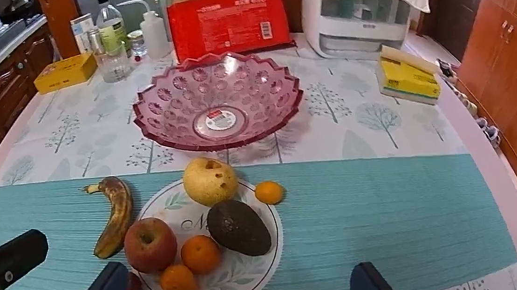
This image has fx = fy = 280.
### Is the right half of the image free of the red apple?
Yes.

### After a horizontal flip of the image, would the dark avocado sit on the right side of the brown banana?
No.

### If you packed items into a bag while scanning the picture left to right, would the yellow pear go in after the brown banana?
Yes.

### If the red apple were turned to face the dark avocado, would it be facing to the right or left in the photo?
Right.

### Viewing this photo on a small screen that starts at the top and scrolls down, which of the yellow pear or the dark avocado comes into view last?
The dark avocado.

